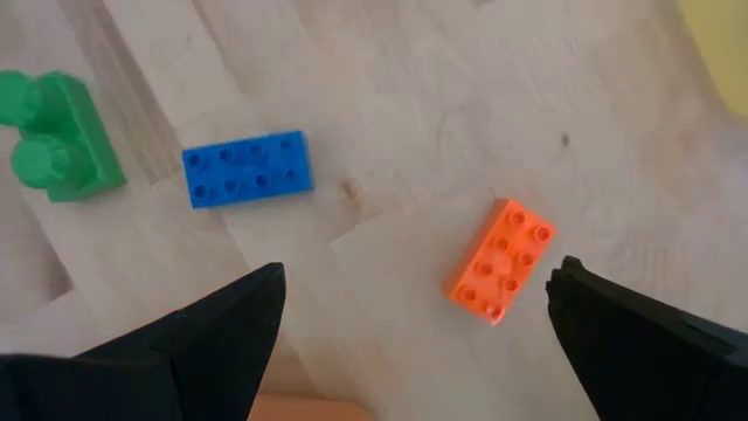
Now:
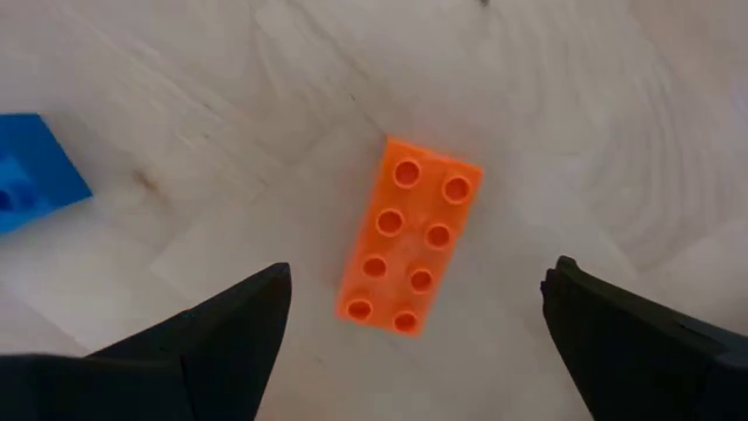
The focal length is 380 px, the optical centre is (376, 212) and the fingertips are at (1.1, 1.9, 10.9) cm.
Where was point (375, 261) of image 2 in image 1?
[487, 266]
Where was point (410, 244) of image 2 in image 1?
[510, 260]
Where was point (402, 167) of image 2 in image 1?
[515, 214]
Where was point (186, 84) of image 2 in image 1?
[393, 141]
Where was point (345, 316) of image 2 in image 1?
[460, 298]
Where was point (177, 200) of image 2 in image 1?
[363, 205]
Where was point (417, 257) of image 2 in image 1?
[512, 269]
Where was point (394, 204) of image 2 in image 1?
[506, 234]
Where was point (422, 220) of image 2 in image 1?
[520, 247]
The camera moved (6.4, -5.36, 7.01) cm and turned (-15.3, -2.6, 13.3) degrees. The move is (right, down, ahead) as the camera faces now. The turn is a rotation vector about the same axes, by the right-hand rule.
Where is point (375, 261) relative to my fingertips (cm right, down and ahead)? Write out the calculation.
Same point in image 1: (487, 266)
Lens distortion: small
Without the rotation = (487, 266) rotated by (15.3, 2.6, -13.3) degrees = (505, 135)
Disparity in x = 505 − 375 = 130 px
Pixels from centre = 505 − 376 = 129 px
Depth = (focal length × move right − pixels from centre × move ahead) ÷ disparity = (380 × 6.4 − 129 × 7.01) ÷ 130 = (2432 − 904.29) ÷ 130 = 1527.71 ÷ 130 = 11.8 cm
Right of the camera = (x − centre x) × depth ÷ focal length = (375 − 376) × 11.8 ÷ 380 = 0.0 cm
Down from the camera = (y − centre y) × depth ÷ focal length = (261 − 212) × 11.8 ÷ 380 = 1.5 cm
Offset = (right, down, depth) − fingertips = (0.0, 1.5, 11.8) − (1.1, 1.9, 10.9) = (-1.1, -0.4, 0.9) cm
Would the fingertips close on that exact spot? maybe
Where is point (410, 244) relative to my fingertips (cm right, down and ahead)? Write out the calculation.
Same point in image 1: (510, 260)
Lens distortion: small
Without the rotation = (510, 260) rotated by (15.3, 2.6, -13.3) degrees = (527, 123)
Disparity in y = 123 − 244 = -121 px
Pixels from centre = 123 − 212 = -89 px
Depth = (focal length × move down − pixels from centre × move ahead) ÷ disparity = (380 × (-5.36) − (-89) × 7.01) ÷ (-121) = (-2036.8 − (-623.89)) ÷ (-121) = -1412.91 ÷ (-121) = 11.7 cm
Right of the camera = (x − centre x) × depth ÷ focal length = (410 − 376) × 11.7 ÷ 380 = 1.0 cm
Down from the camera = (y − centre y) × depth ÷ focal length = (244 − 212) × 11.7 ÷ 380 = 1.0 cm
Offset = (right, down, depth) − fingertips = (1.0, 1.0, 11.7) − (1.1, 1.9, 10.9) = (-0.1, -0.9, 0.8) cm
Would the fingertips close on that exact spot? maybe
